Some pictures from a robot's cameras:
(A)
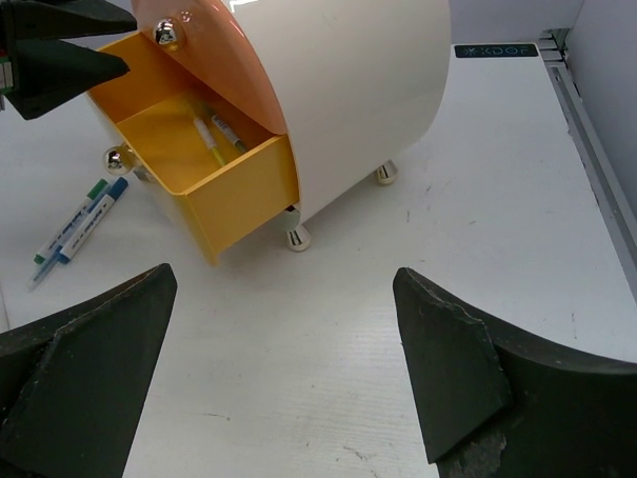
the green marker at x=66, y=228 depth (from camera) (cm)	46.6
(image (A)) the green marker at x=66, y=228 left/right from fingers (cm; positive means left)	+26.1
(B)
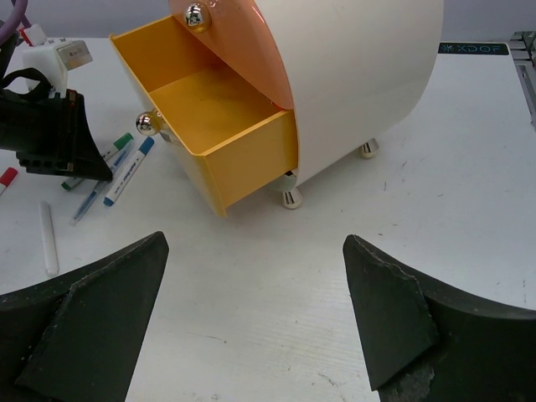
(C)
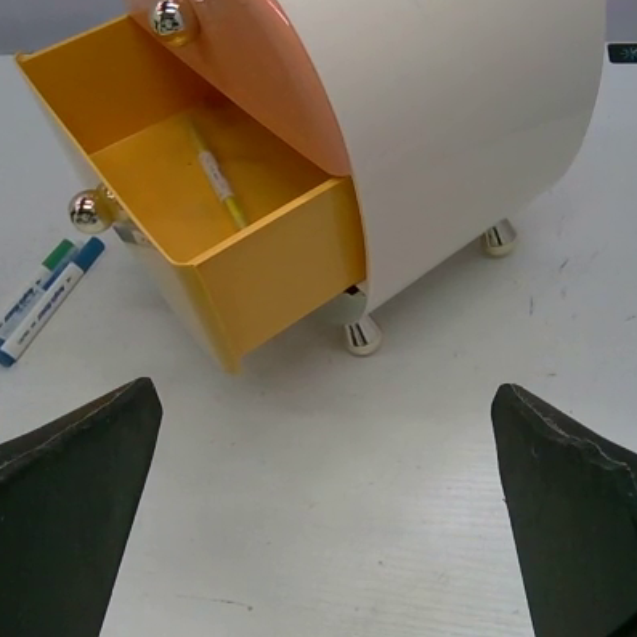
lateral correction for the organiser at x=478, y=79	right
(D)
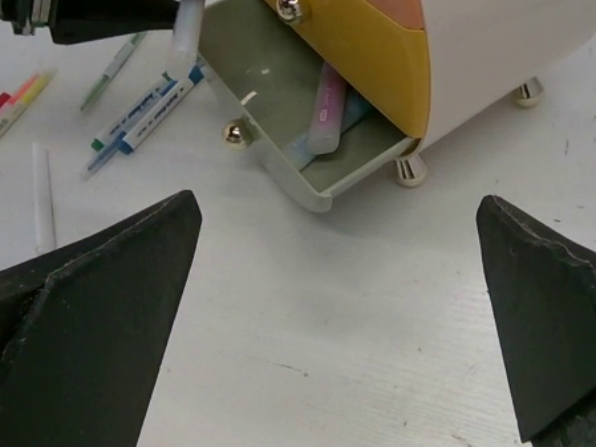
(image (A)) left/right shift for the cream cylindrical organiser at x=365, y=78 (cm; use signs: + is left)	-4.9
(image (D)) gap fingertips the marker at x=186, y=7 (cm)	21.5
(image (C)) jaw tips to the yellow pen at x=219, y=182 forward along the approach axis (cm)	22.8
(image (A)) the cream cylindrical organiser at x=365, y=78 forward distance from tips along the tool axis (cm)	17.9
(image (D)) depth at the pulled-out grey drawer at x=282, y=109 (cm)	42.8
